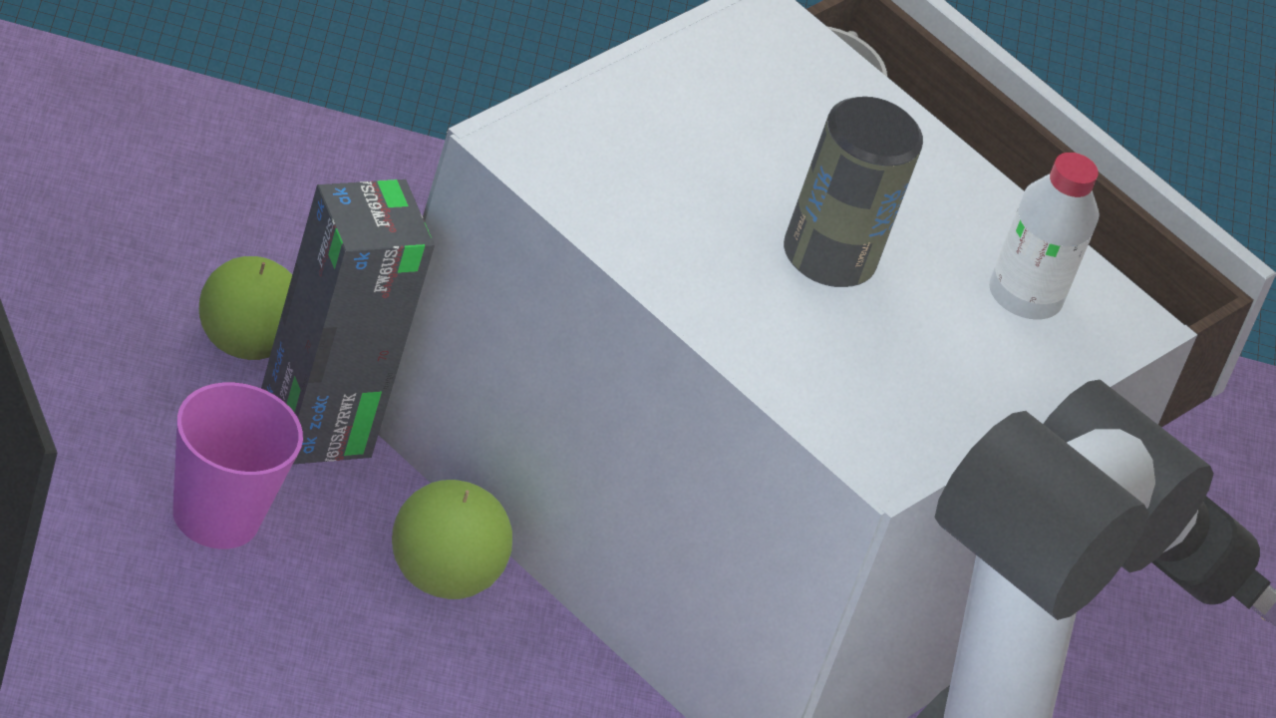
### What's the depth to the bottle at (1047,239) in m? Format: JSON
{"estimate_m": 3.62}

### Checking: how far is the can at (852,191) from my camera right now in m? Format: JSON
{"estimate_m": 3.58}

### how far away is the cup at (230,461) from the camera in this shot
In m, please. Format: JSON
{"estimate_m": 3.75}

### Estimate the distance from the camera to the box at (349,314). In m, please. Format: JSON
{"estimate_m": 3.70}

